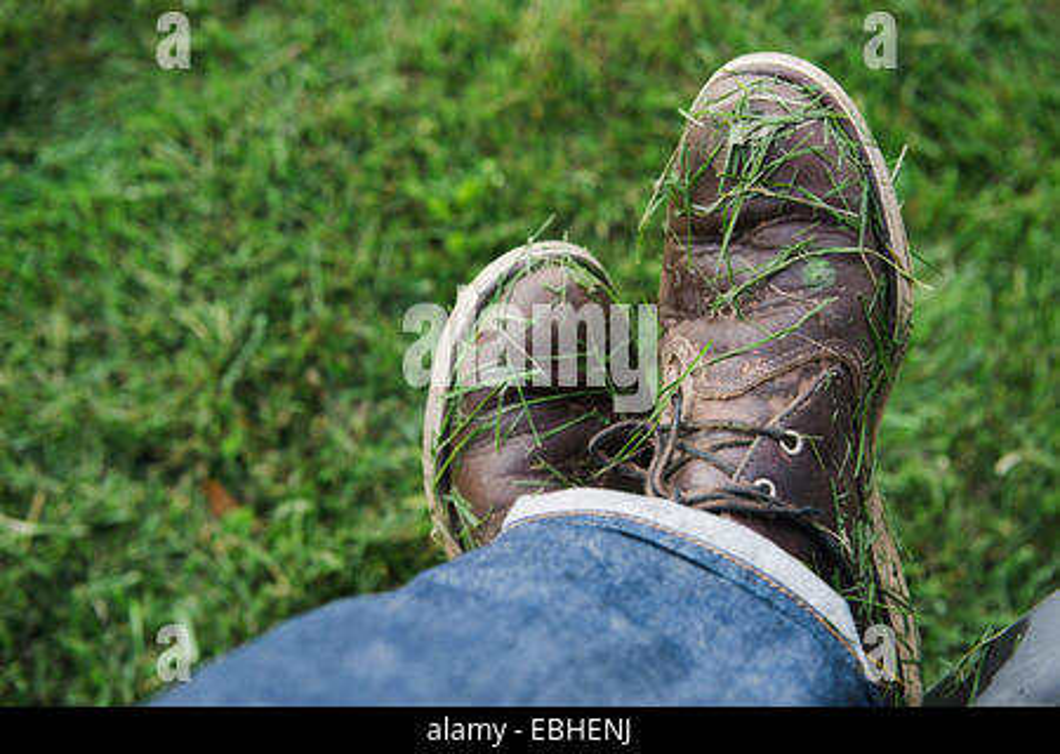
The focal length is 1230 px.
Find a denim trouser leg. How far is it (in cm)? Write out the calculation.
Location: (557, 625)
Edge pixels: (168, 696), (846, 632)
Span in pixels = √((846 − 168)² + (696 − 632)²) = 681 px
True span ≈ 30.0 cm
Depth = focal length × true span ÷ span in pixels = 1230 × 30.0 ÷ 681 = 54.2 cm
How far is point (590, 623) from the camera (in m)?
0.537
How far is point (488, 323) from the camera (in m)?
0.763
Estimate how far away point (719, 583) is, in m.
0.580
